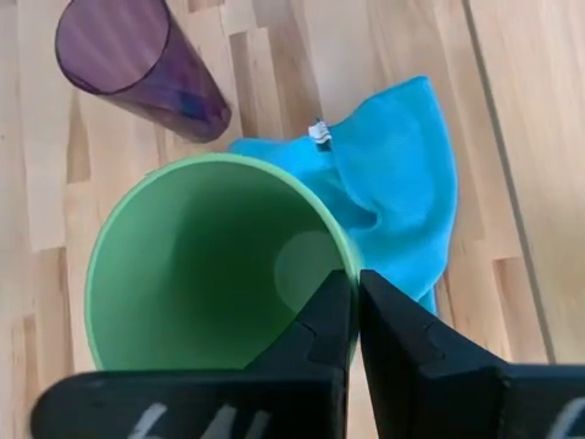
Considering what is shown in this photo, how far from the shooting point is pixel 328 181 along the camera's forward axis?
13.91 inches

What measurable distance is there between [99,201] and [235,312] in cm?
35.2

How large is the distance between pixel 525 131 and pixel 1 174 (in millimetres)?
578

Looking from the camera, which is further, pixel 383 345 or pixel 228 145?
pixel 228 145

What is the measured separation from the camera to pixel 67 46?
29.6 centimetres

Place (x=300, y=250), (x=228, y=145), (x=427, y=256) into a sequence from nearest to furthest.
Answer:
(x=300, y=250) < (x=427, y=256) < (x=228, y=145)

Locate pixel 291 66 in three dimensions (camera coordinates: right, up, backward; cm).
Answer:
(0.0, 16.5, -42.5)

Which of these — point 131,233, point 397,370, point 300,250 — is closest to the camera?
point 397,370

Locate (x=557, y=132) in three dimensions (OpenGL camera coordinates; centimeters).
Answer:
(25.6, 8.4, -36.2)

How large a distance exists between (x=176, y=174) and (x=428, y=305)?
299 millimetres

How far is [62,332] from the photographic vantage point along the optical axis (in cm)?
44.2

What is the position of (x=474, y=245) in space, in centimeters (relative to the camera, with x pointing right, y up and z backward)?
(17.5, -2.5, -36.6)

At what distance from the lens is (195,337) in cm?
14.2

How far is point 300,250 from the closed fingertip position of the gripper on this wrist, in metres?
0.071

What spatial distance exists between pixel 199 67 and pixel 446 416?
1.122 feet

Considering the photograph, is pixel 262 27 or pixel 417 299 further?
pixel 262 27

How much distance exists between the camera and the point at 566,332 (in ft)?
1.123

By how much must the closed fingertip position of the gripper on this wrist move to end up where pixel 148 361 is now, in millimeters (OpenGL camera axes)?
(-61, -24, -13)

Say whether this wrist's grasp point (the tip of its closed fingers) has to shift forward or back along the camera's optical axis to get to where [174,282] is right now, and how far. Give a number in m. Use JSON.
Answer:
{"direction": "forward", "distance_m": 0.033}

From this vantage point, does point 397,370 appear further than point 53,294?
No

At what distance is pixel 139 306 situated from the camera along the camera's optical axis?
12.7cm

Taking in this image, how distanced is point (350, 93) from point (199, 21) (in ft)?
0.642

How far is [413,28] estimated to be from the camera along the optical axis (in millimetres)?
402

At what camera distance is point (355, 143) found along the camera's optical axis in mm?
352

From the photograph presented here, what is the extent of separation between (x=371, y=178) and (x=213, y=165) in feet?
0.822

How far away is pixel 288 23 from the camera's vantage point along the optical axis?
0.431 meters

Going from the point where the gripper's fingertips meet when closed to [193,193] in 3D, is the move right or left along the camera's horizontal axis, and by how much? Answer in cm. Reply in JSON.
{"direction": "left", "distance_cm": 4.9}
